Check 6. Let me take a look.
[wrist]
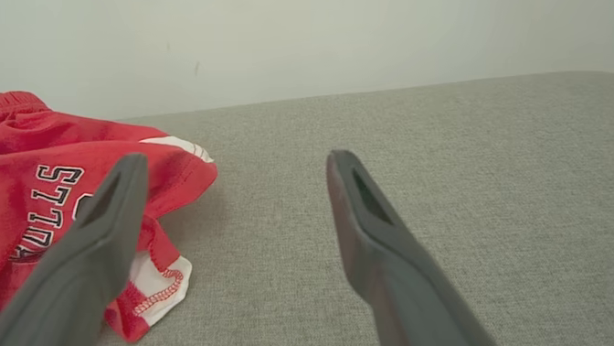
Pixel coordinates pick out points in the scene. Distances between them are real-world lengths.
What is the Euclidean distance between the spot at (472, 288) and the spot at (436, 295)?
Around 17.7 centimetres.
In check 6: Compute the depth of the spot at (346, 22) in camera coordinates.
Around 58.3 centimetres.
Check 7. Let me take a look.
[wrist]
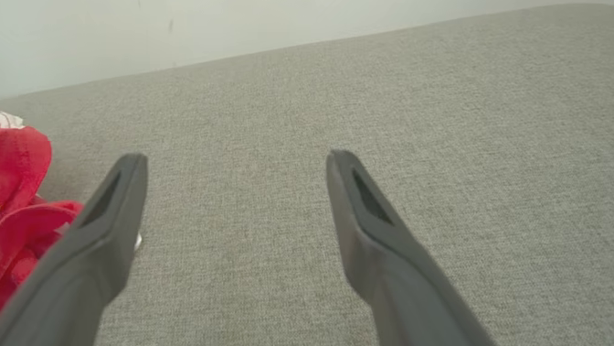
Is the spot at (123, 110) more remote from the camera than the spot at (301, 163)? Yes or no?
Yes.
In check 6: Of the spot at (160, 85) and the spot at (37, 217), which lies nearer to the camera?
The spot at (37, 217).
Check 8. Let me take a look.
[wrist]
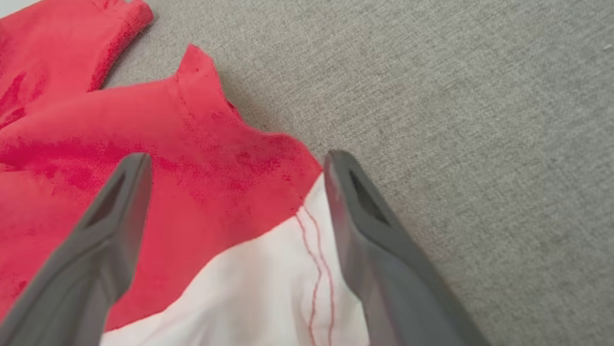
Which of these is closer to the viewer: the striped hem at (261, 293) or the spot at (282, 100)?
The striped hem at (261, 293).
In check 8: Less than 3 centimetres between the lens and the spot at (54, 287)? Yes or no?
No.
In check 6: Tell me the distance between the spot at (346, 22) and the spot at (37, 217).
Around 46.3 centimetres.
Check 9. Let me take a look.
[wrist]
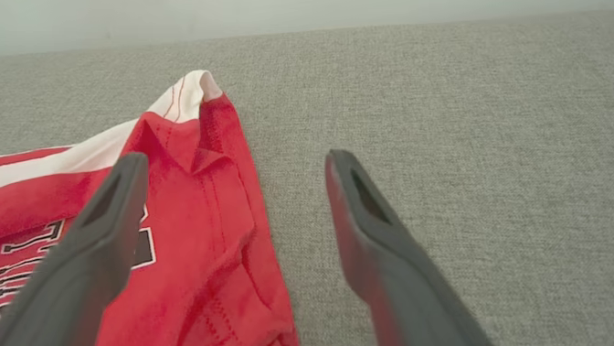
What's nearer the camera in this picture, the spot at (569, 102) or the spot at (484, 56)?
The spot at (569, 102).
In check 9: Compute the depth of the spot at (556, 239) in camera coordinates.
Around 17.3 centimetres.
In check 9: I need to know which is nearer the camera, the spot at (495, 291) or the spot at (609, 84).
The spot at (495, 291).
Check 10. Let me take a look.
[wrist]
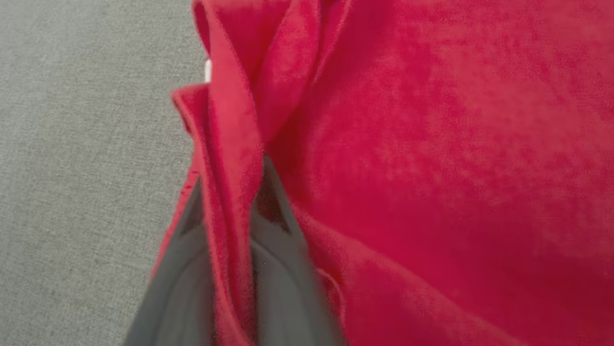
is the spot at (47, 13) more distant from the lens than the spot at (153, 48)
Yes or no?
Yes.
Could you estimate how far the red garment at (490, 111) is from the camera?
Around 14.9 centimetres.
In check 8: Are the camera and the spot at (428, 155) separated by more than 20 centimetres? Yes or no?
No.
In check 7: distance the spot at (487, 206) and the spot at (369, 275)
Around 16.3 centimetres.
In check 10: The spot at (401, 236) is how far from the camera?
Around 14.6 centimetres.
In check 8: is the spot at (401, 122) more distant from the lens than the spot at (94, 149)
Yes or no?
No.
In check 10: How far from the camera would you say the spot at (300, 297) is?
Around 7.1 centimetres.
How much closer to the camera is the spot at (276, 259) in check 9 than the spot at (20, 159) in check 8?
2.9 centimetres.
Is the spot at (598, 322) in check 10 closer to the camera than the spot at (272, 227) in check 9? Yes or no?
Yes.
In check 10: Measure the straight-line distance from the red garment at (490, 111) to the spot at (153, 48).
Around 17.0 centimetres.
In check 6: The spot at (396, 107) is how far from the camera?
Around 42.3 centimetres.
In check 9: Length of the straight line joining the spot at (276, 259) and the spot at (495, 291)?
Around 7.7 centimetres.
